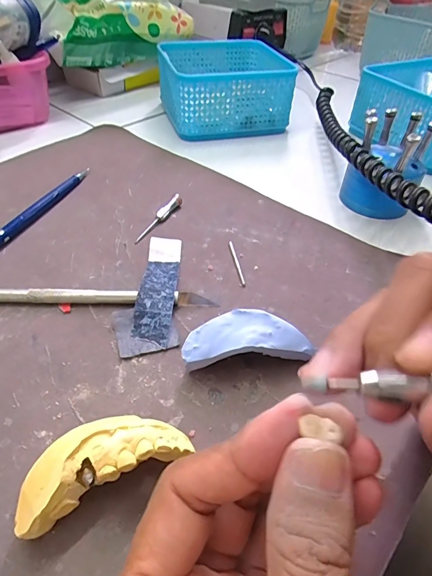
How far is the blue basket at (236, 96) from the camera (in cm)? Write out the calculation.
Opposite edges: (159, 86), (295, 86)
Real size: about 15.5 cm
Apparent size = 295 - 159 = 136 px
Focal length: about 390 px
Distance = focal length * real size / apparent size = 390 * 15.5 / 136 = 44.4 cm
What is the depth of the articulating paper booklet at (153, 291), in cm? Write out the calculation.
Opposite edges: (151, 236), (148, 353)
Real size: about 7.2 cm
Apparent size = sqrt((151 - 148)^2 + (353 - 236)^2) = 117 px
Distance = focal length * real size / apparent size = 390 * 7.2 / 117 = 24.0 cm
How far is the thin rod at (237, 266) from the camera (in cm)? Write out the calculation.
Opposite edges: (229, 241), (244, 287)
Real size: about 3.3 cm
Apparent size = sqrt((244 - 229)^2 + (287 - 241)^2) = 48 px
Distance = focal length * real size / apparent size = 390 * 3.3 / 48 = 26.8 cm
